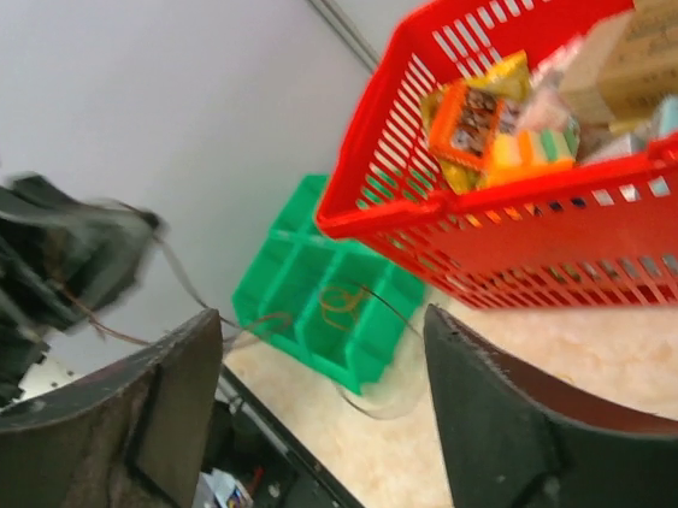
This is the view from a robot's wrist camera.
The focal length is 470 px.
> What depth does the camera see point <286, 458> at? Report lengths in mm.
about 649 mm
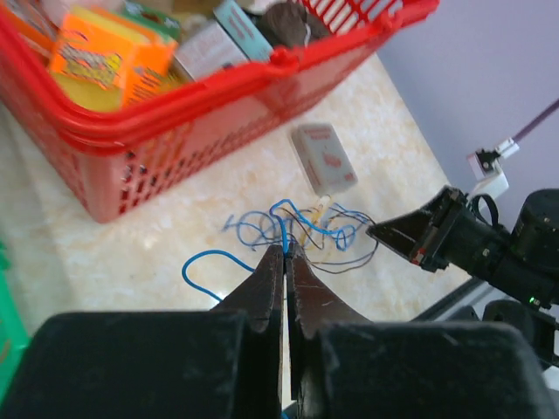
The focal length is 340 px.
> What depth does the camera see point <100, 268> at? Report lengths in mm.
about 346 mm
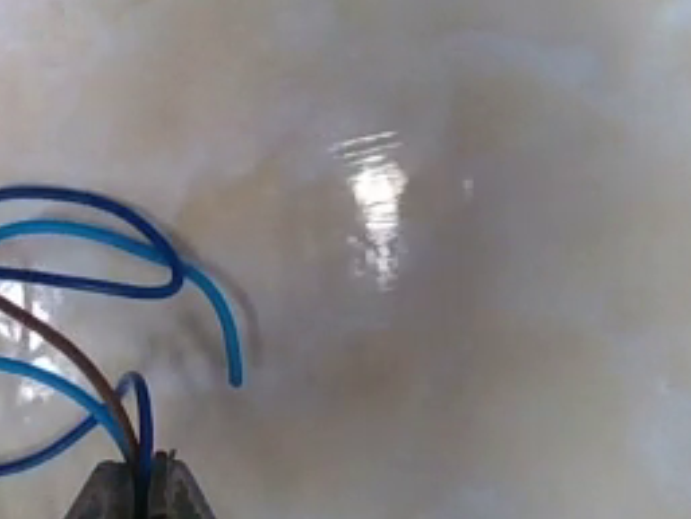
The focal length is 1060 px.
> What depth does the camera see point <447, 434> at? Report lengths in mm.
about 149 mm
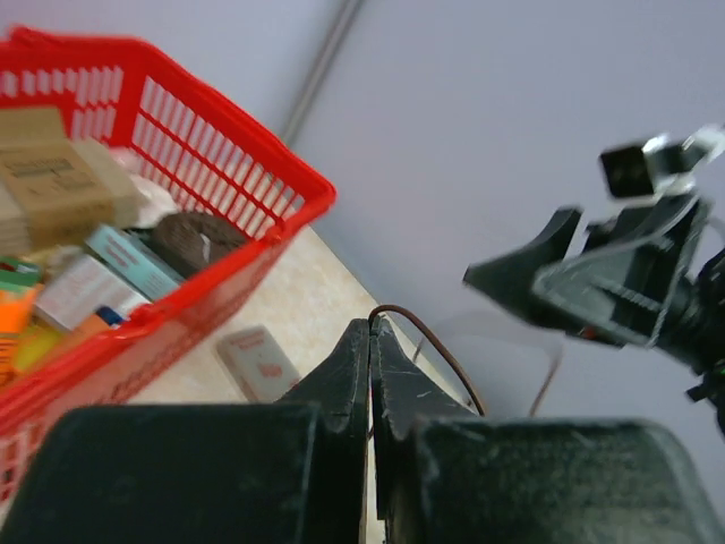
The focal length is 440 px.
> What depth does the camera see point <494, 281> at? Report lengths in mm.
about 317 mm
